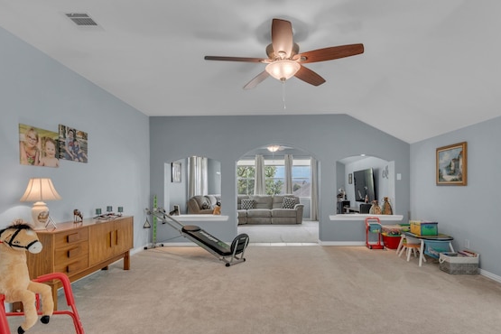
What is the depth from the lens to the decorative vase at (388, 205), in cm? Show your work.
Opposite edges: (386, 196), (386, 214)
Real size across the line of sight ~ 39.5 cm
Apparent size = 214 - 196 = 18 px
Focal length ~ 280 px
Distance from the camera = focal length * real size / apparent size = 280 * 39.5 / 18 = 614.4 cm
